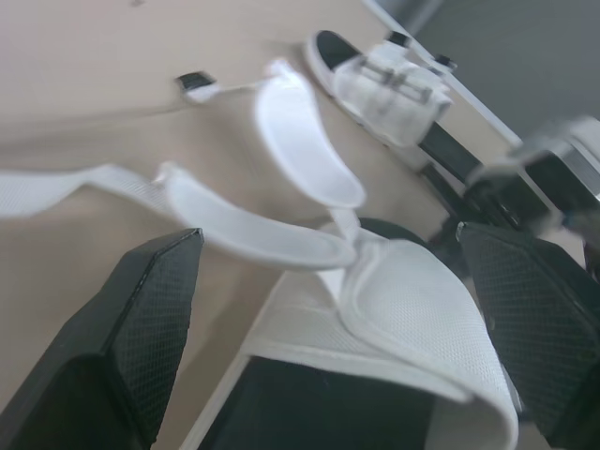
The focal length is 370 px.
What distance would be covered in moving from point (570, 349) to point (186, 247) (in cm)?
7.9

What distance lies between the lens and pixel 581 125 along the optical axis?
8.30 inches

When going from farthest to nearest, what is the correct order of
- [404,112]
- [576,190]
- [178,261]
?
[404,112] > [576,190] > [178,261]

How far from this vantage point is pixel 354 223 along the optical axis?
182 millimetres

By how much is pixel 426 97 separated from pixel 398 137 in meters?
0.041

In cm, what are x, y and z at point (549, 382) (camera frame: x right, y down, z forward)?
(4.4, 2.8, 6.6)

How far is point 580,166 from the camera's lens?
0.658 feet

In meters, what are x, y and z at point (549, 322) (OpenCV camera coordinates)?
(0.043, 0.018, 0.066)

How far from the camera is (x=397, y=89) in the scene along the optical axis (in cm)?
34.0

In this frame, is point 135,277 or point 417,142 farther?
point 417,142

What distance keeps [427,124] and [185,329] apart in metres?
0.315

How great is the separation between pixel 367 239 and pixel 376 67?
221mm

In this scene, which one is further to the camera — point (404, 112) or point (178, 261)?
point (404, 112)

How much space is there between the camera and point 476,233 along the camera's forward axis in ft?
0.309

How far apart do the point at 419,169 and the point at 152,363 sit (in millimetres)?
333

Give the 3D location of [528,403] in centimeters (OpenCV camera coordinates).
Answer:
(4.3, 3.5, 7.2)

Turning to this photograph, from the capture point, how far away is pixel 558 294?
0.209ft

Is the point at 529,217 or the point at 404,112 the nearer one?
the point at 529,217

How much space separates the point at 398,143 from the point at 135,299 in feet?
1.074

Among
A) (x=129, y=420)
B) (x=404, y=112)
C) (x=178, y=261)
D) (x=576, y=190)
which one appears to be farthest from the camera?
(x=404, y=112)

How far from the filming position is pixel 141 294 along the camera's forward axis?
0.065 meters

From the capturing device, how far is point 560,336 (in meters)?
0.063

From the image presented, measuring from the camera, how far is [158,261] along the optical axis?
0.073 metres
